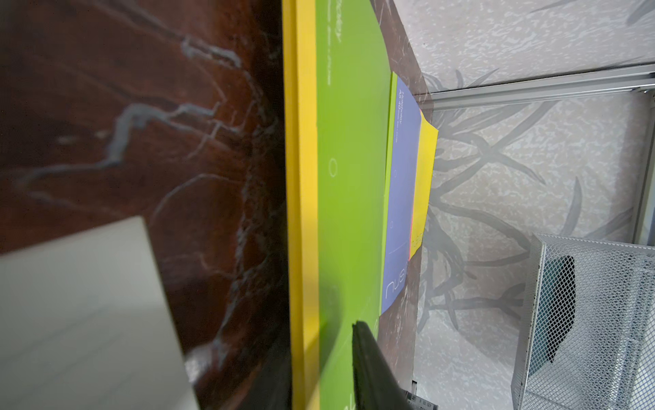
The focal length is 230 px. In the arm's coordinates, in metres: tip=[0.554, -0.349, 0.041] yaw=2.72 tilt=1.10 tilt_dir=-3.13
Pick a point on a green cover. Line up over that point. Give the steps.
Green cover: pixel (351, 159)
Going straight down, the gripper lands at: (326, 334)
Error right in the picture ≈ 0.028 m
Error up in the picture ≈ 0.069 m
Picture right, in the arm's axes = (cos(yaw), sin(yaw)) = (cos(2.72), sin(2.72)) = (-0.912, 0.409)
Picture up, in the arm's axes = (-sin(yaw), cos(yaw)) = (-0.409, -0.912)
Move = error right × picture right + error up × picture up = 0.028 × (-0.912, 0.409) + 0.069 × (-0.409, -0.912) = (-0.054, -0.051) m
Target = tip + move = (0.554, -0.349) + (-0.054, -0.051) = (0.500, -0.400) m
Distance to move = √((-0.054)² + (-0.051)²) = 0.074 m
Already lined up (within 0.02 m)? 0.074 ≥ 0.02, so no
